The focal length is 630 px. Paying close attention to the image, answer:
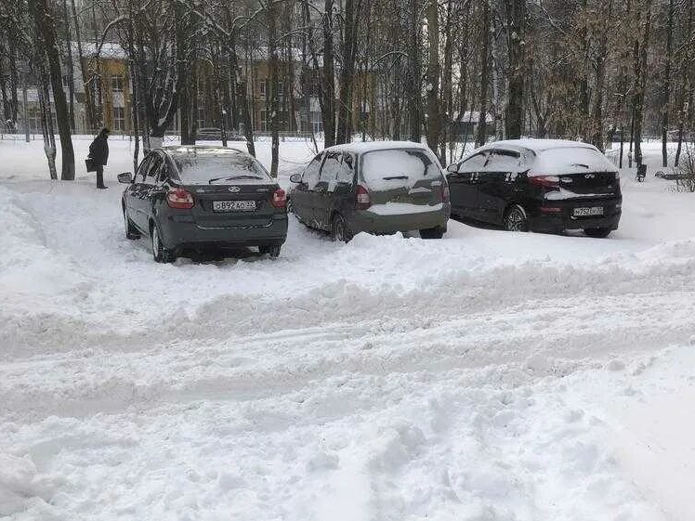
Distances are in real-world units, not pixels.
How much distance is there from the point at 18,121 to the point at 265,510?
65564mm

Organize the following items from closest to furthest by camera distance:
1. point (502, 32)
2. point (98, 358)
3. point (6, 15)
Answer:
point (98, 358) < point (6, 15) < point (502, 32)

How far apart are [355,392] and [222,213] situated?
478 cm

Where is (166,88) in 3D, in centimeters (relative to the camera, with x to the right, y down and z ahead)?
(-561, -533, 1951)

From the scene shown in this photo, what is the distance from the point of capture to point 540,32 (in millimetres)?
23842

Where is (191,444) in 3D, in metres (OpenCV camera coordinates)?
(-0.93, 1.10, 3.78)

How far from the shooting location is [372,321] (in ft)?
20.0

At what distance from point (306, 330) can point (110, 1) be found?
2034 cm

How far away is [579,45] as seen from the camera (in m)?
18.7

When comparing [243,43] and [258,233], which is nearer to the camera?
[258,233]

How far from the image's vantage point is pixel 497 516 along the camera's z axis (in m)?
3.00

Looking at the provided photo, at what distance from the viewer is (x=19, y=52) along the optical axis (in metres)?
20.9

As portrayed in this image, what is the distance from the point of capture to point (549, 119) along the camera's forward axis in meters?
23.6

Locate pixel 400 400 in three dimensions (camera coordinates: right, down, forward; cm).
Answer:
(36, 96, 431)

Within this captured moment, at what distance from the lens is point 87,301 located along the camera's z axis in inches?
259

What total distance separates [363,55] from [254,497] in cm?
2492

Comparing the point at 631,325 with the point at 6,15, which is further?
the point at 6,15

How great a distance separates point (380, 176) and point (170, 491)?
6.97 meters

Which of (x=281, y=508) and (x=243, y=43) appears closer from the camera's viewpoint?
(x=281, y=508)

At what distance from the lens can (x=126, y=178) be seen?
1017 cm

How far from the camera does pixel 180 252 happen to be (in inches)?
346

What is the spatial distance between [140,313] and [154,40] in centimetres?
1566

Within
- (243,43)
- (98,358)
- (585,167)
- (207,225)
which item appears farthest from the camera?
(243,43)
